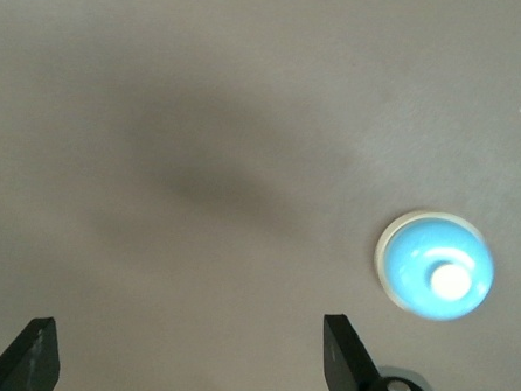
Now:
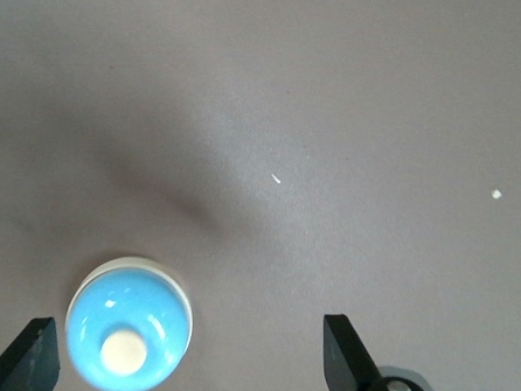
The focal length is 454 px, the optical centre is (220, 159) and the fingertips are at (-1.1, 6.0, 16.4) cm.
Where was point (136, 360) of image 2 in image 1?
[461, 284]
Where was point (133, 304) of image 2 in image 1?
[439, 243]
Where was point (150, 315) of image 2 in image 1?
[457, 249]
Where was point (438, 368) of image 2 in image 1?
out of view
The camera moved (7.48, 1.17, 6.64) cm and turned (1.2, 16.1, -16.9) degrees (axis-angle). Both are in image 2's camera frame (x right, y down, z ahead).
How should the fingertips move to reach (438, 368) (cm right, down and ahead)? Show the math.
Match in image 1: out of view, so can't triangulate
Estimated depth ~ 25.2 cm
Right of the camera ~ 12.3 cm
Down from the camera ~ 11.8 cm
From the fingertips = (right, down, depth) - fingertips = (12.3, 11.8, 25.2) - (-1.1, 6.0, 16.4) = (13.4, 5.8, 8.8) cm
Between the fingers? no
